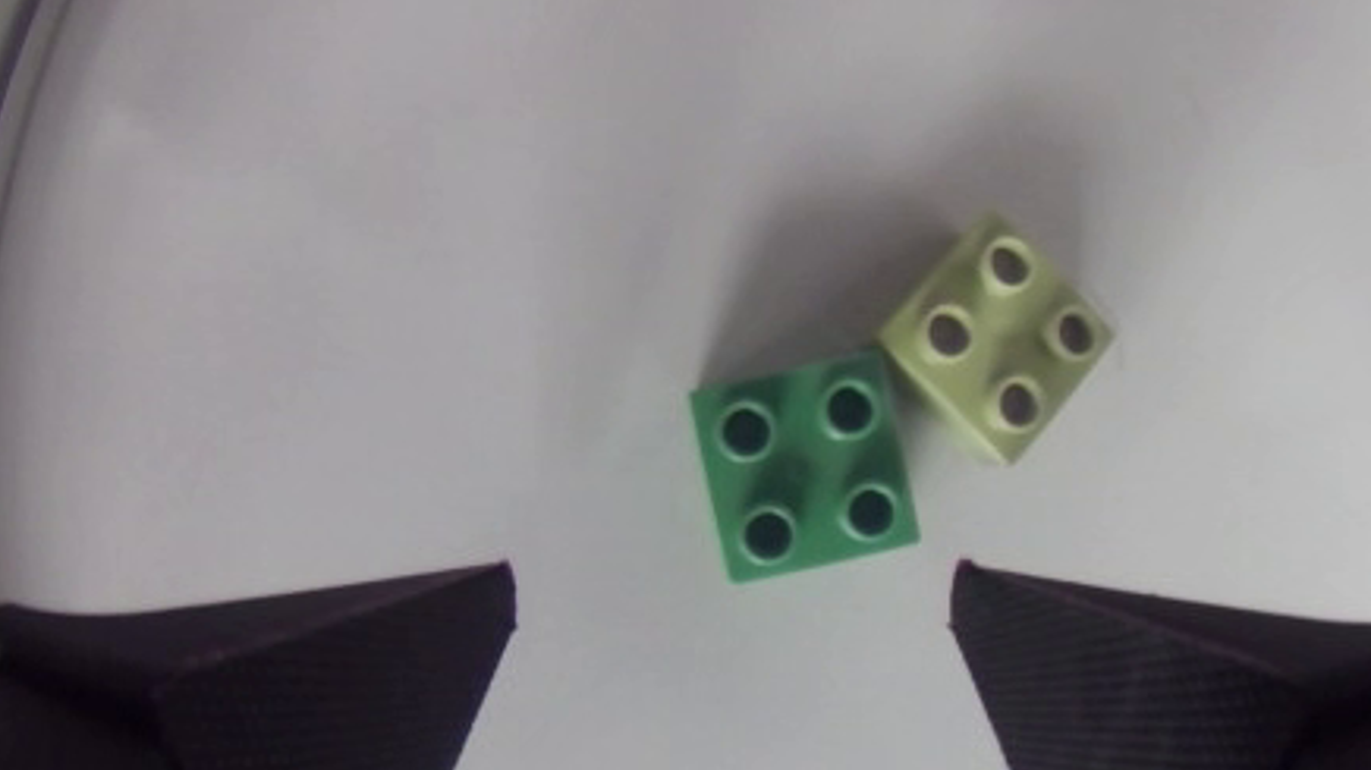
To grasp the dark green brick at (803,451), the gripper must open about 3.0 centimetres.
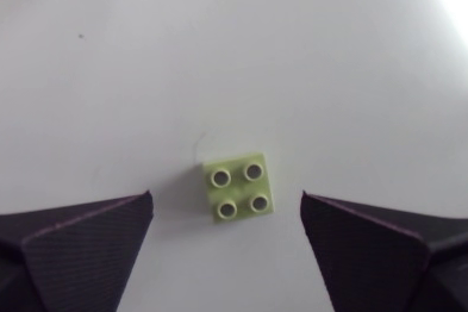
To grasp the green brick, the gripper must open about 3.0 centimetres.
